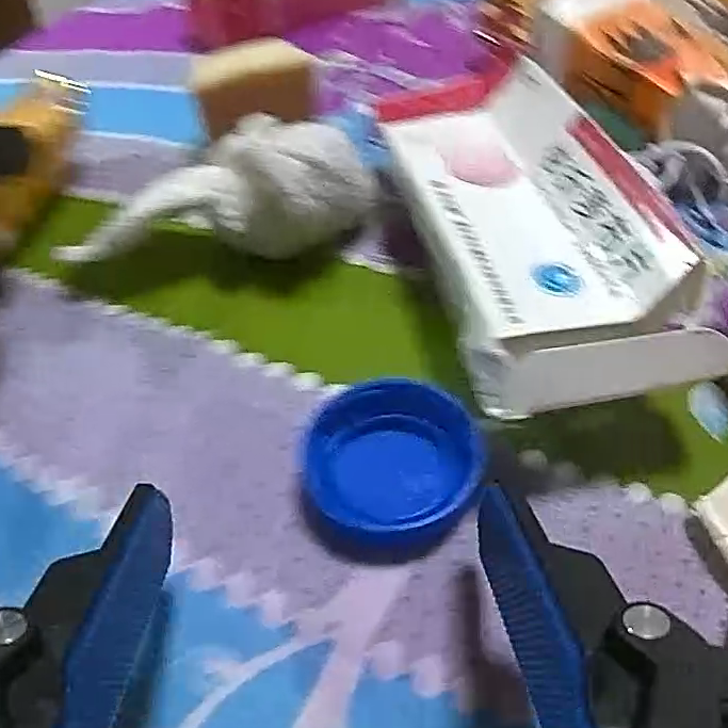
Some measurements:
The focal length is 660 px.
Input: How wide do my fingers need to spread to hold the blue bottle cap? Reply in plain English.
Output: In reality, the blue bottle cap is 1.7 in wide.
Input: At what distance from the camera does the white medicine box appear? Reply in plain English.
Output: From where the picture was taken, the white medicine box is about 6.5 in away.
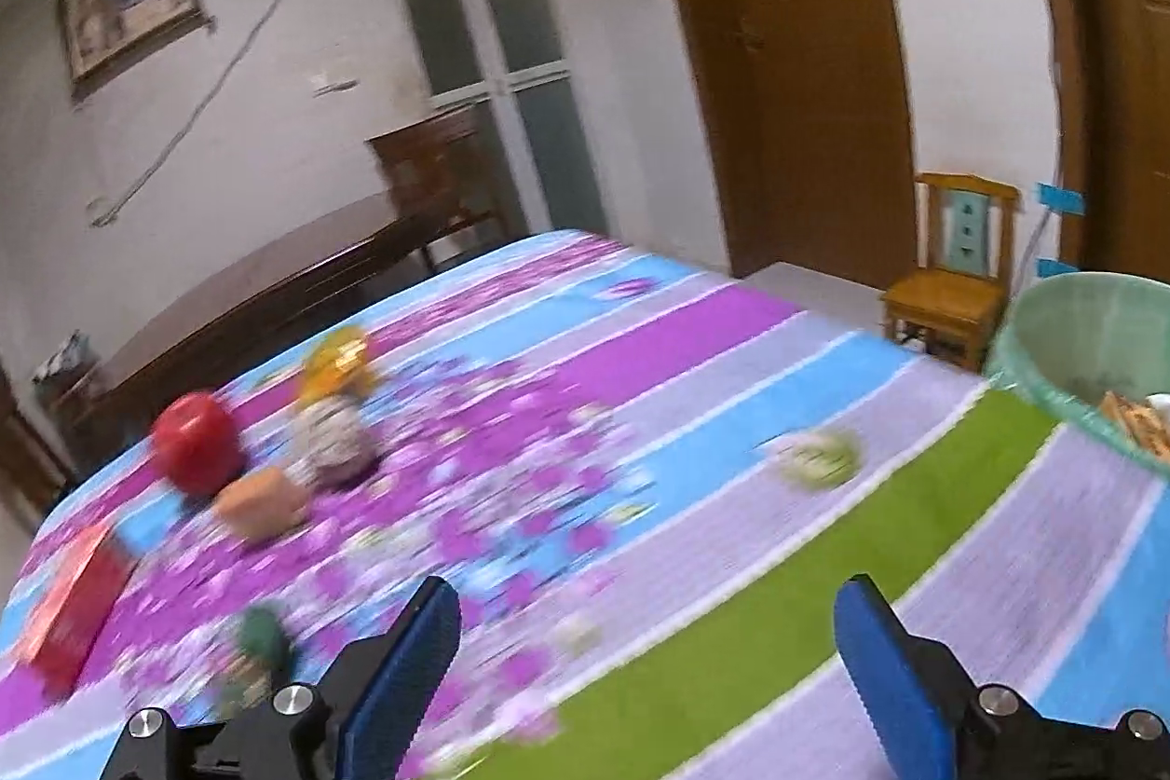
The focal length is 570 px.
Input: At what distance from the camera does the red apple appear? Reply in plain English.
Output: From where the picture was taken, the red apple is about 12.5 in away.
